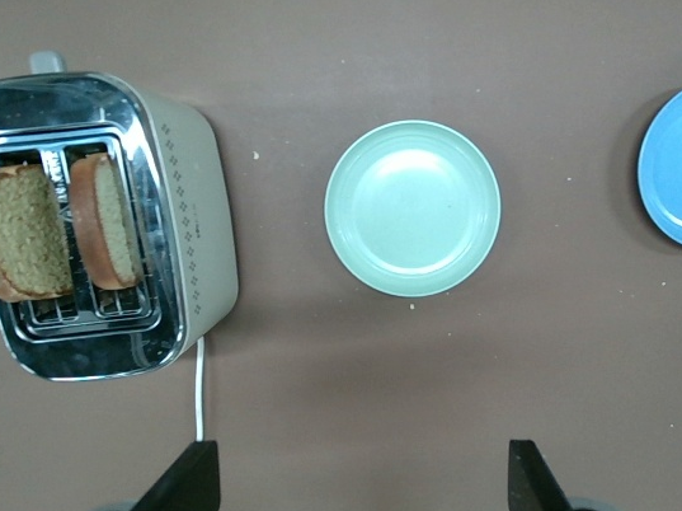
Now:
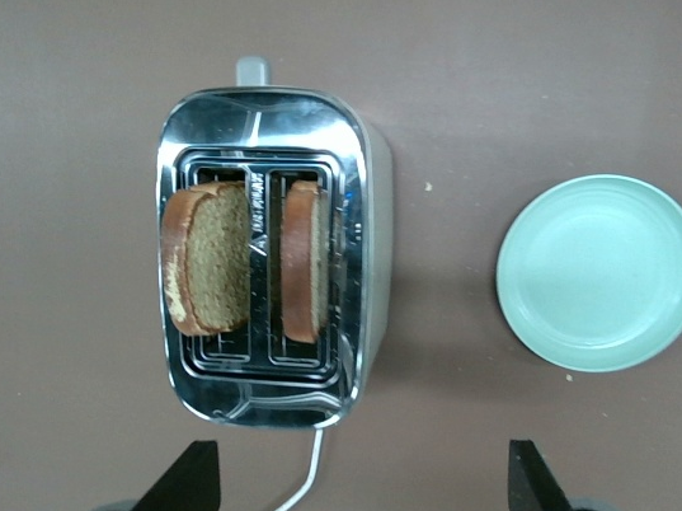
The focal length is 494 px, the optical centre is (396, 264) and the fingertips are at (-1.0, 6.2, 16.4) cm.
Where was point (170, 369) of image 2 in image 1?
[7, 339]
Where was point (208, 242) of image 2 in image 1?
[14, 216]
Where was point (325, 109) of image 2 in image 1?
[101, 87]
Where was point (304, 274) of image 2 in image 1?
[94, 227]
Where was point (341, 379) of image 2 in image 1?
[164, 321]
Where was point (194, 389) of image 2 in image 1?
[34, 354]
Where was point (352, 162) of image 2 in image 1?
[133, 130]
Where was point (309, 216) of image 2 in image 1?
[92, 178]
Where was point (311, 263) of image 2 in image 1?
[103, 218]
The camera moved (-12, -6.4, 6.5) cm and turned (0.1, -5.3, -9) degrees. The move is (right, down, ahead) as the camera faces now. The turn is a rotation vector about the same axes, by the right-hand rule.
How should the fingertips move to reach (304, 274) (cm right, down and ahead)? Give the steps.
Match in image 1: (94, 227)
Lens distortion: small
With the camera's turn undone = (94, 227) rotated by (-0.1, 5.3, 9) degrees = (162, 189)
Disparity in x = 162 - 304 = -142 px
Pixels from centre = 162 - 396 = -234 px
Depth = (focal length × move right - pixels from centre × move ahead) / disparity = (494 × (-12) - (-234) × 6.5) / (-142) = (-5928 - (-1521)) / (-142) = -4407 / (-142) = 31.0 cm
Right of the camera = (x - centre x) × depth / focal length = (304 - 396) × 31.0 / 494 = -5.8 cm
Down from the camera = (y - centre y) × depth / focal length = (274 - 264) × 31.0 / 494 = 0.6 cm
Offset = (right, down, depth) - fingertips = (-5.8, 0.6, 31.0) - (-1.0, 6.2, 16.4) = (-4.8, -5.6, 14.6) cm
If I closed now, would that point be between the fingertips? no
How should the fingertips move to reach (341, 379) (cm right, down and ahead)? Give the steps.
Match in image 1: (164, 321)
Lens distortion: small
With the camera's turn undone = (164, 321) rotated by (-0.1, 5.3, 9) degrees = (212, 288)
Disparity in x = 212 - 341 = -129 px
Pixels from centre = 212 - 396 = -184 px
Depth = (focal length × move right - pixels from centre × move ahead) / disparity = (494 × (-12) - (-184) × 6.5) / (-129) = (-5928 - (-1196)) / (-129) = -4732 / (-129) = 36.7 cm
Right of the camera = (x - centre x) × depth / focal length = (341 - 396) × 36.7 / 494 = -4.1 cm
Down from the camera = (y - centre y) × depth / focal length = (379 - 264) × 36.7 / 494 = 8.5 cm
Offset = (right, down, depth) - fingertips = (-4.1, 8.5, 36.7) - (-1.0, 6.2, 16.4) = (-3.1, 2.3, 20.3) cm
If I closed now, would that point be between the fingertips? no
